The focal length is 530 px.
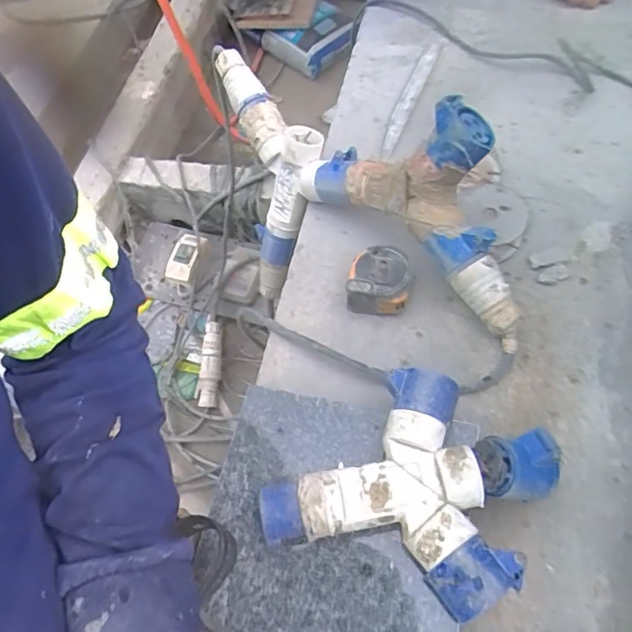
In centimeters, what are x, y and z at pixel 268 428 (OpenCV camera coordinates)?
(-4.4, 10.5, 49.4)

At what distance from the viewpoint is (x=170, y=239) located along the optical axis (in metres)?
1.480

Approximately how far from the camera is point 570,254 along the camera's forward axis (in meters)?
0.561

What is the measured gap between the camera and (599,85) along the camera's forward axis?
65.6cm

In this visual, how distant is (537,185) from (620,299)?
162 millimetres

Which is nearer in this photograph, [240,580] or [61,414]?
[61,414]

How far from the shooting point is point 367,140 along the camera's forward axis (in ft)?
2.359

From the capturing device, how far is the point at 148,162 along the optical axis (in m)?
1.442

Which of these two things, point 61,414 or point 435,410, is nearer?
point 61,414

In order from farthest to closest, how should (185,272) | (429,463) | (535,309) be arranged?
(185,272)
(535,309)
(429,463)

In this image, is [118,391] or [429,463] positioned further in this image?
[429,463]

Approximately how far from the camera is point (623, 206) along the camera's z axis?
57.9 cm

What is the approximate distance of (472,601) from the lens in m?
0.368

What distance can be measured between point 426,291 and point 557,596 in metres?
0.301

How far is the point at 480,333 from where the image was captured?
1.769ft

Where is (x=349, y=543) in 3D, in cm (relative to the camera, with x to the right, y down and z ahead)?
(2.8, 18.8, 43.8)

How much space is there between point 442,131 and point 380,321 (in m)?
0.199

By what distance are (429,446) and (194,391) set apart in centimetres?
97.3

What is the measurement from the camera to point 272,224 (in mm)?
703

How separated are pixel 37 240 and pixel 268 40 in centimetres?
170.5

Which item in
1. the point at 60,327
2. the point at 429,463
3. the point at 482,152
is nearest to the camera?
the point at 60,327

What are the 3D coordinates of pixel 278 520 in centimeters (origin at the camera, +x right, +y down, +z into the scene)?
(-2.9, 15.9, 41.2)

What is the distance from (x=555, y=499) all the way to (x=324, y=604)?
0.218 metres
